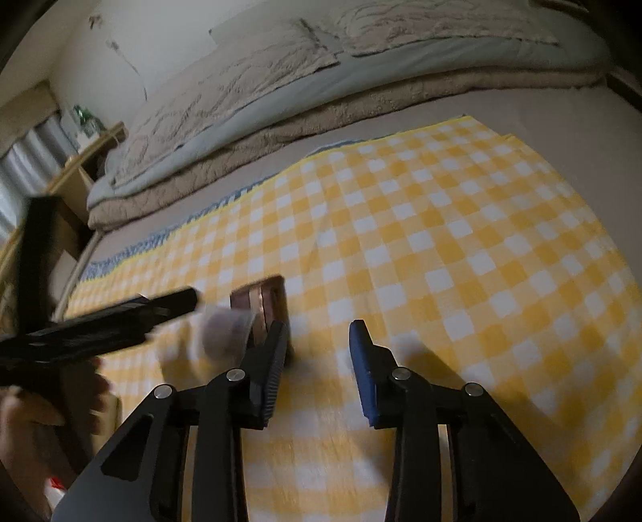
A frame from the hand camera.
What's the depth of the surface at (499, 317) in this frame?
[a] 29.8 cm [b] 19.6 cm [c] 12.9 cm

c

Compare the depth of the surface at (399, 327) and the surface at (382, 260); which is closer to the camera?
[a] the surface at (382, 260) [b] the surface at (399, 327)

b

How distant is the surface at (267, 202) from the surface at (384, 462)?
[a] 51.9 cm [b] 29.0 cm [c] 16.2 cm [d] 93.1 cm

b

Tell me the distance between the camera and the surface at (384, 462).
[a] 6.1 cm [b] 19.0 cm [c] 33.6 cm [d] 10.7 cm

d

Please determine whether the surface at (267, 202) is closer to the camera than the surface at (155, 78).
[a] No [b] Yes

b

